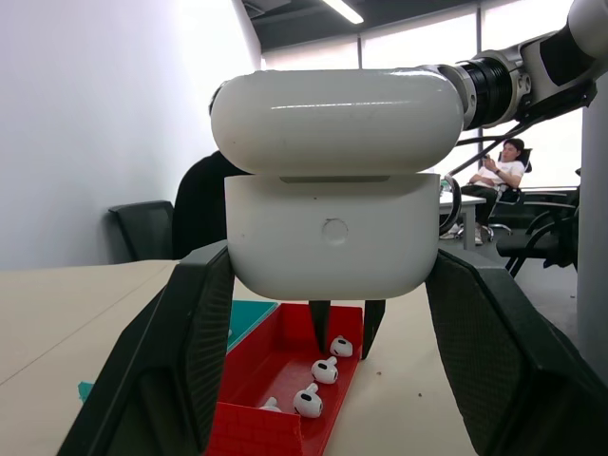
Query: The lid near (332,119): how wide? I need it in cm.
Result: 2.1 cm
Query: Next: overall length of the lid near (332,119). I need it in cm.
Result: 5.1 cm
